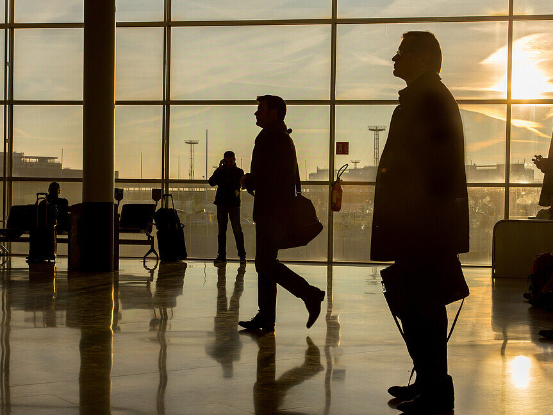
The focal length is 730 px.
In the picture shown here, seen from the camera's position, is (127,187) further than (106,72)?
Yes

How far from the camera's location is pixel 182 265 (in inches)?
426

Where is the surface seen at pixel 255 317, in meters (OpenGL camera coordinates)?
(-0.14, -0.74, -4.94)

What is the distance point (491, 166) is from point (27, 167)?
819 cm

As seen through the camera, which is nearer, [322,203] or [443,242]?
[443,242]

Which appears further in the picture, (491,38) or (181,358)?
(491,38)

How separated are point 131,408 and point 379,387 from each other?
113 centimetres

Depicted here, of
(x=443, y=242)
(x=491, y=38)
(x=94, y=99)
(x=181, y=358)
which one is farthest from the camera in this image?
(x=491, y=38)

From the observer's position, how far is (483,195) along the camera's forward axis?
469 inches

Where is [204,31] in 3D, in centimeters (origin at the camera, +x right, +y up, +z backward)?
(-127, 310, -1292)

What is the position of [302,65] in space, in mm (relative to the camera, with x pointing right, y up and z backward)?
(452, 2431, -12551)

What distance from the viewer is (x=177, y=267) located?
33.8 feet

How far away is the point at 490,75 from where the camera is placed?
12.0 m

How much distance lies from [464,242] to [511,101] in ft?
31.4

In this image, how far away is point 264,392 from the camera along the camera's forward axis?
3.22 metres

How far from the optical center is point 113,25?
9.35 m

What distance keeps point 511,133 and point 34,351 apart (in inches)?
375

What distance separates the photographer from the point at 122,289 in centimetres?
740

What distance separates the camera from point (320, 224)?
16.5 feet

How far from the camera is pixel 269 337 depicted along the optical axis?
15.4 ft

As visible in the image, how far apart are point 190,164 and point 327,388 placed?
393 inches

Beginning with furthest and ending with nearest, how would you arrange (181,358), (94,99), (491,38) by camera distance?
(491,38), (94,99), (181,358)

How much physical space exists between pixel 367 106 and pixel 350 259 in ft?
8.50
